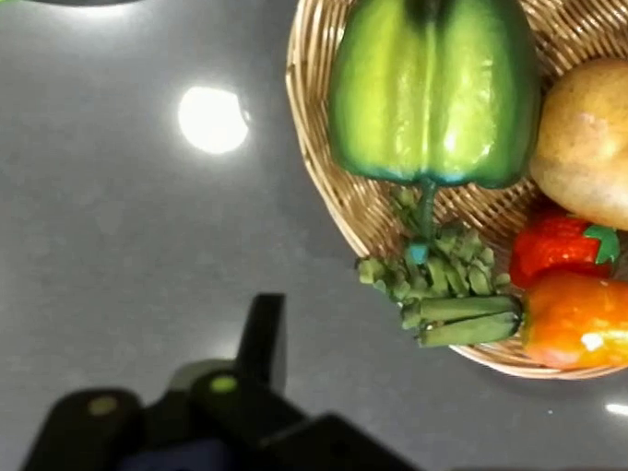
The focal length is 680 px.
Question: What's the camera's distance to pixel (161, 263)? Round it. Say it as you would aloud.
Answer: Thirty-five centimetres

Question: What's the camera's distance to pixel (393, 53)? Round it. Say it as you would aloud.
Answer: Twenty-four centimetres

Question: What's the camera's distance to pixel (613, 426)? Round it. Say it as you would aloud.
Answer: Thirty-eight centimetres

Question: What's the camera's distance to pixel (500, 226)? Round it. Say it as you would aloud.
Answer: Thirty-three centimetres

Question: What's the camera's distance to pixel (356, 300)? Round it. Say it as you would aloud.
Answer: Thirty-six centimetres

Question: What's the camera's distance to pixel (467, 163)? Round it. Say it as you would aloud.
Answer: Twenty-four centimetres

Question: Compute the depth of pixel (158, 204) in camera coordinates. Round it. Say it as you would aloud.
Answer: Thirty-four centimetres

